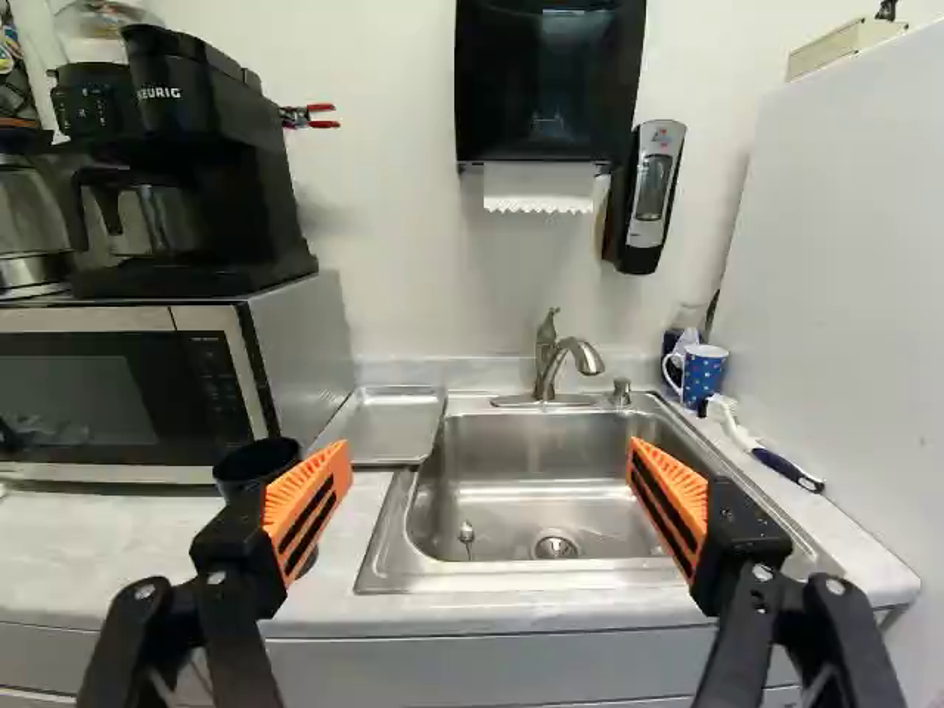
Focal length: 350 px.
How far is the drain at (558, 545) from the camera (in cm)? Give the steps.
Physical span ≈ 8.5 cm
Opposite edges: (536, 545), (575, 545)
Span in the image = 575 - 536 = 39 px
Depth = focal length * physical span / span in the image = 350 * 8.5 / 39 = 76.3 cm
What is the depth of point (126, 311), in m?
0.459
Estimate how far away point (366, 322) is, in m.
0.915
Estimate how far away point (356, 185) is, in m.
0.792
